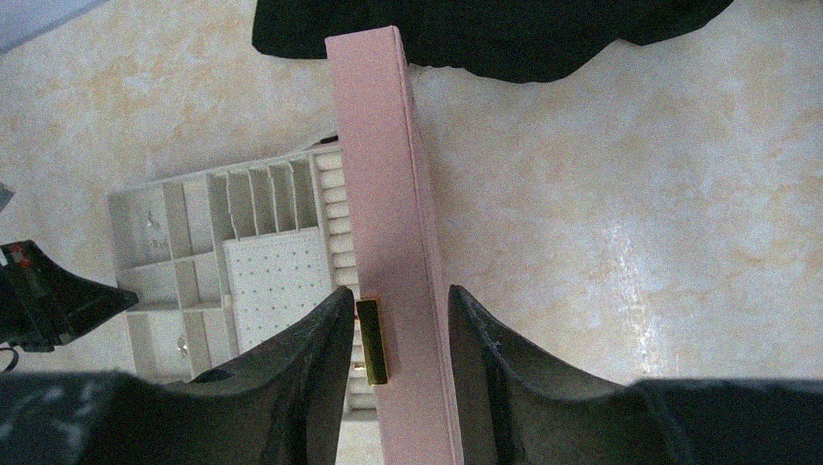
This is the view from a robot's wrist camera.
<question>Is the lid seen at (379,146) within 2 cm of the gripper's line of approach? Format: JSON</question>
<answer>{"result": false}</answer>
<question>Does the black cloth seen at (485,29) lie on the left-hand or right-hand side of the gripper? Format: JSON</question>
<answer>{"result": "right"}</answer>
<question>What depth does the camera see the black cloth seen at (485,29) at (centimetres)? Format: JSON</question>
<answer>{"result_cm": 31.6}</answer>
